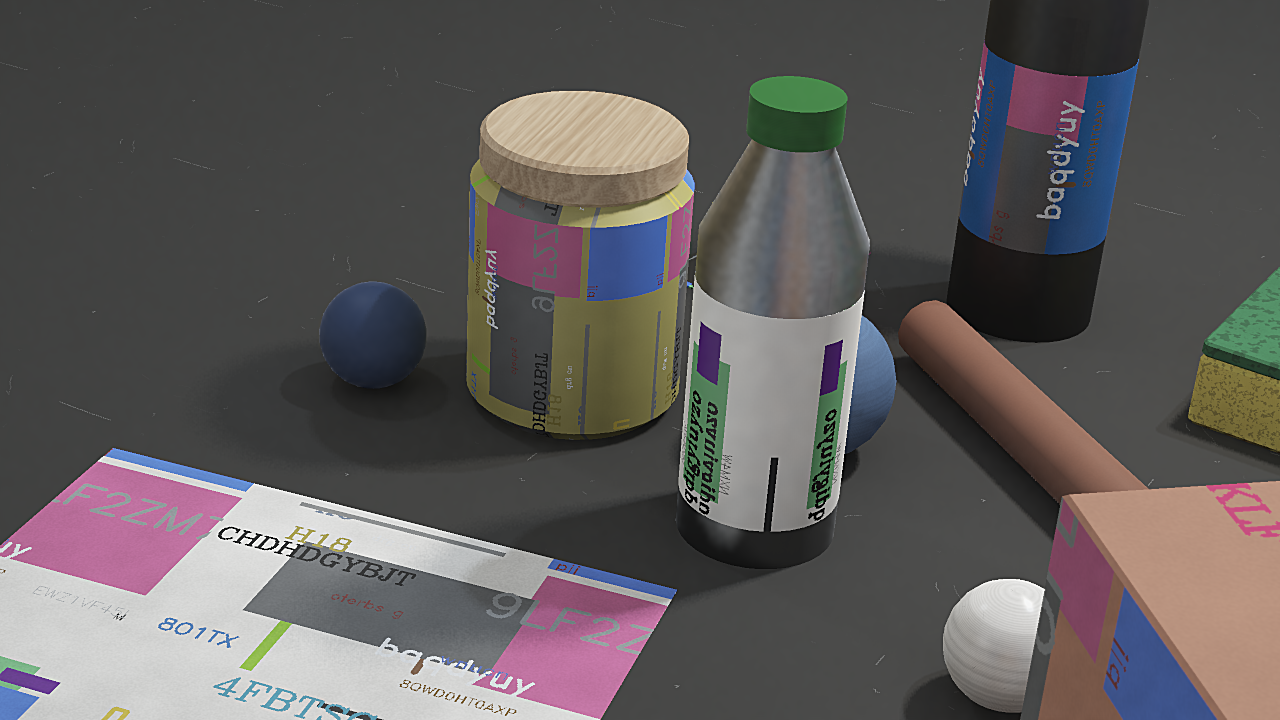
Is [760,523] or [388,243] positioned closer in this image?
[760,523]

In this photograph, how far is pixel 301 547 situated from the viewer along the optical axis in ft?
2.20

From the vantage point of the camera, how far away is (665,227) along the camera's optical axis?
0.71 m

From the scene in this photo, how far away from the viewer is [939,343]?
30.64 inches

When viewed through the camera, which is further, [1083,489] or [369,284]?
[369,284]

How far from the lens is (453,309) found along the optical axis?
0.82m

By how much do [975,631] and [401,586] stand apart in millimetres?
184

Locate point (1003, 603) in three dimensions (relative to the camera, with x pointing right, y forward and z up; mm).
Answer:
(107, 600, -72)

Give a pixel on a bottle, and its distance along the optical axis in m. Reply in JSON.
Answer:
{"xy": [774, 337], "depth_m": 0.634}

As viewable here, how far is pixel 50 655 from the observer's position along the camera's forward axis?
614 mm

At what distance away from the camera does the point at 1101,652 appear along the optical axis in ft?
1.04

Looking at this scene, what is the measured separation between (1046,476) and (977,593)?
0.12 meters

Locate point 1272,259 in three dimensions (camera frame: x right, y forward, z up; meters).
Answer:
(0.283, 0.913, 0.045)

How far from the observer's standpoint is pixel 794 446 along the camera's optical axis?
654 mm

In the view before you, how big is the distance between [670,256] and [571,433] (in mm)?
74

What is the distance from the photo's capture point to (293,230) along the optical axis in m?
0.88

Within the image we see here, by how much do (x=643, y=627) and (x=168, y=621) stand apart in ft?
0.48

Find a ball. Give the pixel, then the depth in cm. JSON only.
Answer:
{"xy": [372, 335], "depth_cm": 74.1}

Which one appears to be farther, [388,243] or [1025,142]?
[388,243]
